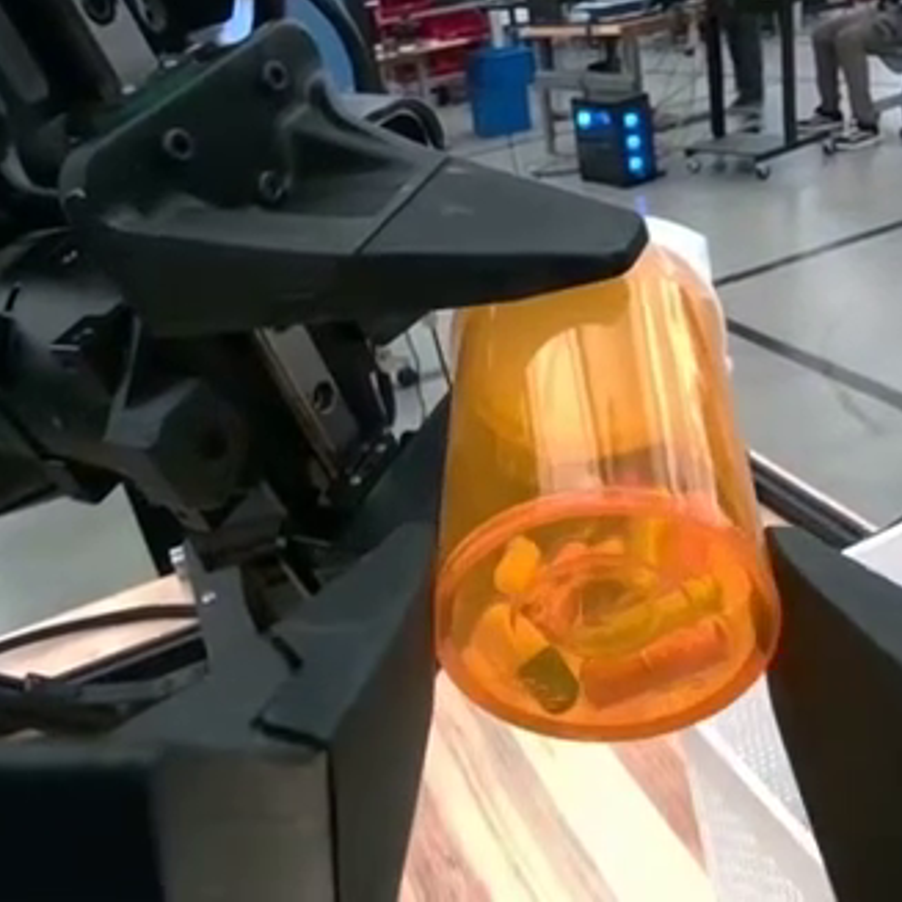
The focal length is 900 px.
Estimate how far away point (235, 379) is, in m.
0.185
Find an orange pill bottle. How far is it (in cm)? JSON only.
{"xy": [602, 588], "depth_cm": 9.6}
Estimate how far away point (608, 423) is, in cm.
10.2
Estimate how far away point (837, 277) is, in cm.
364.0
